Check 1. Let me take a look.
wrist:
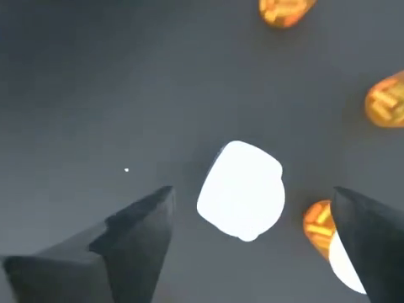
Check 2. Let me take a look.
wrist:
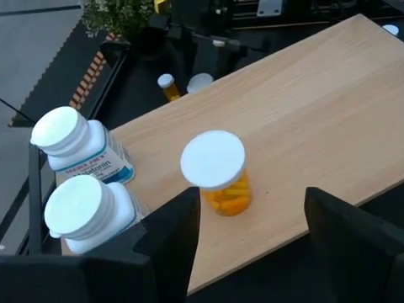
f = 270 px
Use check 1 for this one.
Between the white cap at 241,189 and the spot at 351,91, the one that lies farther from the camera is the spot at 351,91.
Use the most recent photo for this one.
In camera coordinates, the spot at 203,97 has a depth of 12 inches.
